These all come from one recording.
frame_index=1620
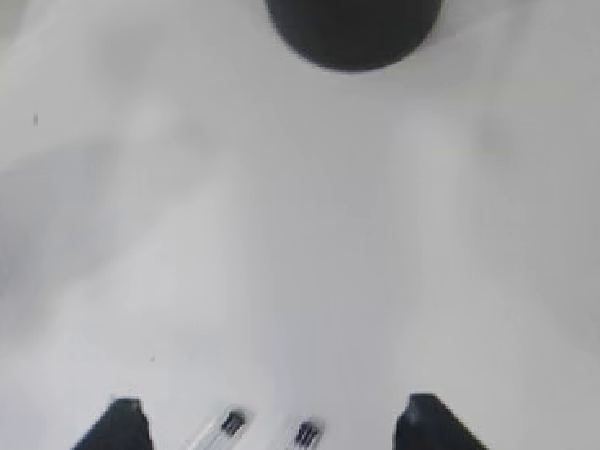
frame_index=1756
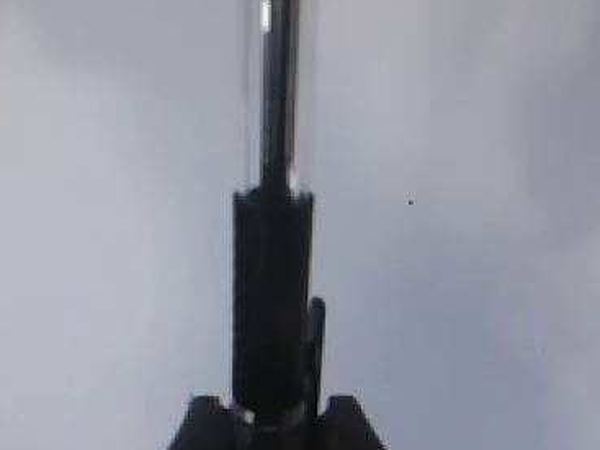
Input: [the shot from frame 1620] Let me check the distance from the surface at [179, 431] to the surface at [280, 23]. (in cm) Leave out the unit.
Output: 17.9
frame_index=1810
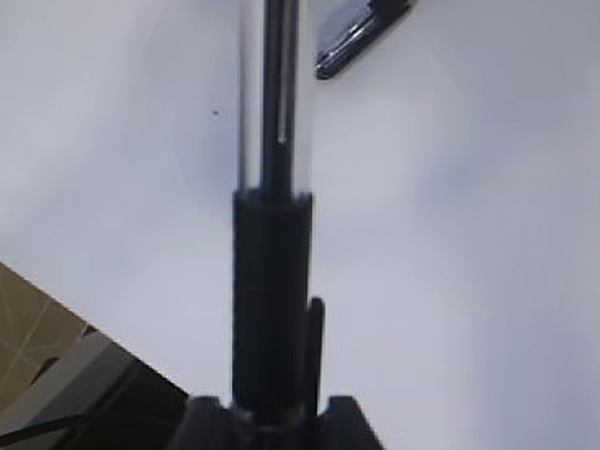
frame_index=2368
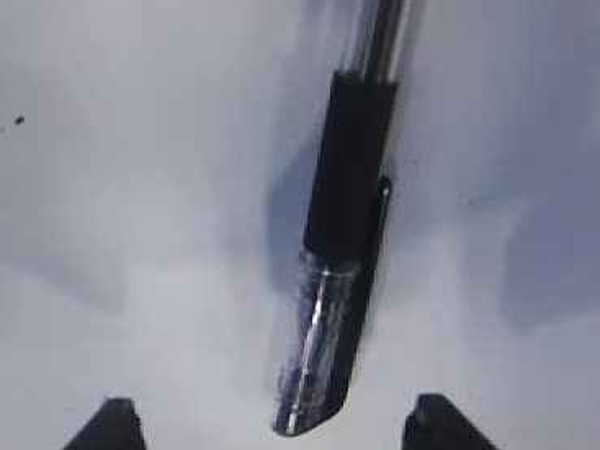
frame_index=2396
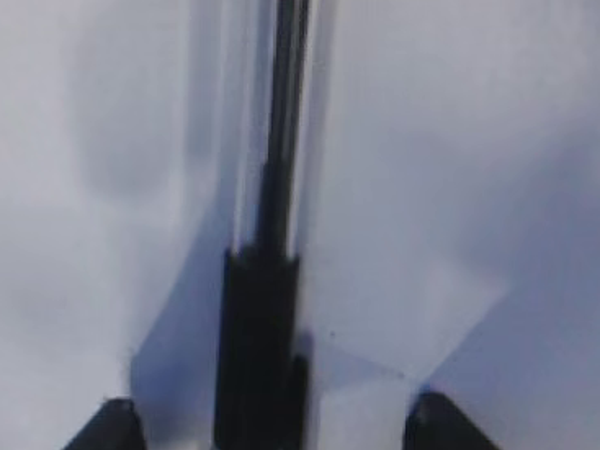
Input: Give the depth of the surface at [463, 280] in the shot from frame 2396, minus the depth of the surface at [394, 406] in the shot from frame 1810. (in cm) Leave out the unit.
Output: -23.8
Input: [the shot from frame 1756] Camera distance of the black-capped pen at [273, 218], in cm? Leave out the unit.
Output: 9.6
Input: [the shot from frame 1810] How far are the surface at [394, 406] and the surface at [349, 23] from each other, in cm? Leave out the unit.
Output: 16.6
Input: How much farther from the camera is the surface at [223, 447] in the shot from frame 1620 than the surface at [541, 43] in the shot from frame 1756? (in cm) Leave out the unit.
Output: 12.4
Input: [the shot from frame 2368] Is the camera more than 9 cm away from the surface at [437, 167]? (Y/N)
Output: Y.
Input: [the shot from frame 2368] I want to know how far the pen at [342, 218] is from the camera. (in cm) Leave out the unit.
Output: 13.1
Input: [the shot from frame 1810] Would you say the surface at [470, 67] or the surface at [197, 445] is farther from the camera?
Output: surface at [470, 67]
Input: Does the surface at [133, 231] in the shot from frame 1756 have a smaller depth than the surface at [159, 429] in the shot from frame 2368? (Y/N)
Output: N.
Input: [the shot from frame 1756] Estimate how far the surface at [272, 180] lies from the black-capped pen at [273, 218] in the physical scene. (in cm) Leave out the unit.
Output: 0.5
